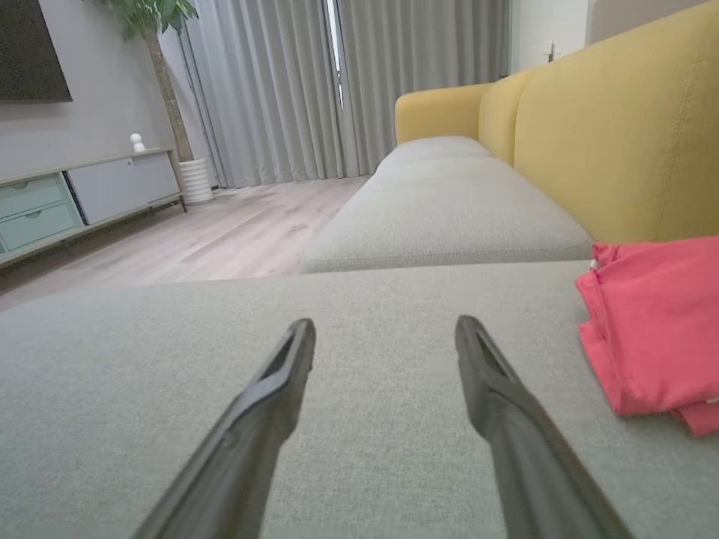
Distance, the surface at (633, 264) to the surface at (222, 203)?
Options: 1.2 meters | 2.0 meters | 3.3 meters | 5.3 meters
3.3 meters
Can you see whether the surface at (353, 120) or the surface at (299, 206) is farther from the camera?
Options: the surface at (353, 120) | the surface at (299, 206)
the surface at (353, 120)
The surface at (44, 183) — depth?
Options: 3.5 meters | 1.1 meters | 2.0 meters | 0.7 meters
2.0 meters
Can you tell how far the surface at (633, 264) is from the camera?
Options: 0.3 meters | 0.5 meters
0.3 meters
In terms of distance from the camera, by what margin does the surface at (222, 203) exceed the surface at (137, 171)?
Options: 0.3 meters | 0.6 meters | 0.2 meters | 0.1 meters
0.6 meters
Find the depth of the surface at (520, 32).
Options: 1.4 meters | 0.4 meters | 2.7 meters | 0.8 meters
2.7 meters
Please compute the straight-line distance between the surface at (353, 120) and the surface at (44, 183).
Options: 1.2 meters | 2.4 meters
2.4 meters
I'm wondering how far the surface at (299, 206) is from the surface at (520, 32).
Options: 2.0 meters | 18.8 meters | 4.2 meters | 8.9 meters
2.0 meters
